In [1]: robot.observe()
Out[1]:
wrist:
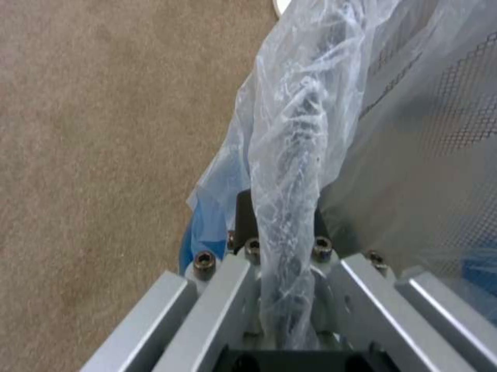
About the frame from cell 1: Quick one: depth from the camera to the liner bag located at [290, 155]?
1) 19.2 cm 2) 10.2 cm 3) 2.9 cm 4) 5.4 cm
2

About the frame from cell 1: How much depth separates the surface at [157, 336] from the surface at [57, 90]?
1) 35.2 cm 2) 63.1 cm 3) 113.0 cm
1

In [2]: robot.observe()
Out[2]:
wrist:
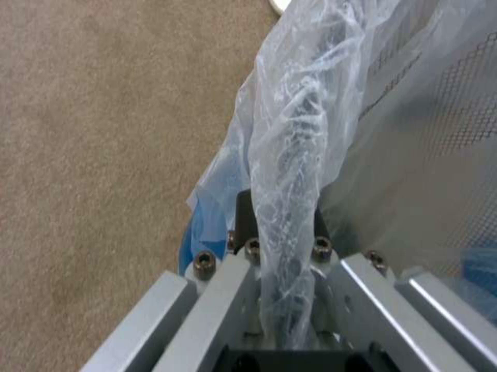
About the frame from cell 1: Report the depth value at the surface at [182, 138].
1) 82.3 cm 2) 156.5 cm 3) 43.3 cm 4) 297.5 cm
3

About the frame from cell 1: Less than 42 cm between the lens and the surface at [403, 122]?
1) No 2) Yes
2

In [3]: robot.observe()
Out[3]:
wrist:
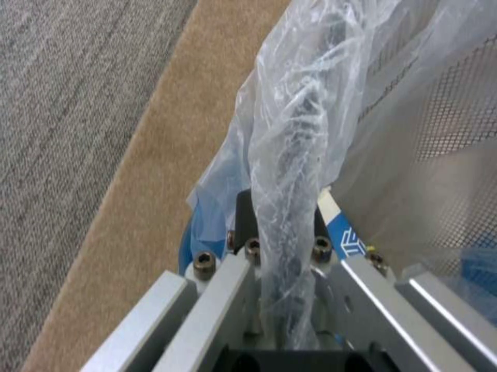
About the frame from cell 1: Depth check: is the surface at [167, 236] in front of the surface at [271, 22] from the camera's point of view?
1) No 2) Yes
2

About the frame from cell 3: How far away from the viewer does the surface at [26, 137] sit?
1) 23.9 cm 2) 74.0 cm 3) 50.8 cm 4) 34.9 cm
4

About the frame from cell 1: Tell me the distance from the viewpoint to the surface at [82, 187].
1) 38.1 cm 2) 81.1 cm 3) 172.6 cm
1

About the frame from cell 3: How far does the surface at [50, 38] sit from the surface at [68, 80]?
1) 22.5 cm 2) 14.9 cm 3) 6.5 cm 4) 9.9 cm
3

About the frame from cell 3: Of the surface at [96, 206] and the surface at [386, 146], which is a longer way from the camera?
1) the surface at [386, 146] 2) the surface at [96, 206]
2

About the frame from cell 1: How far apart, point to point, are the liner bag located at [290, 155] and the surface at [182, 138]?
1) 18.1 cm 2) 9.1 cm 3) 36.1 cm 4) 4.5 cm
3

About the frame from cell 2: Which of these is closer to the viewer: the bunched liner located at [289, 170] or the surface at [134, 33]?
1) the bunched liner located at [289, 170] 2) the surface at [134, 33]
1

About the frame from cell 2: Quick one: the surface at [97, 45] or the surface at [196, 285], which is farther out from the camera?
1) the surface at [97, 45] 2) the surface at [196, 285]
1

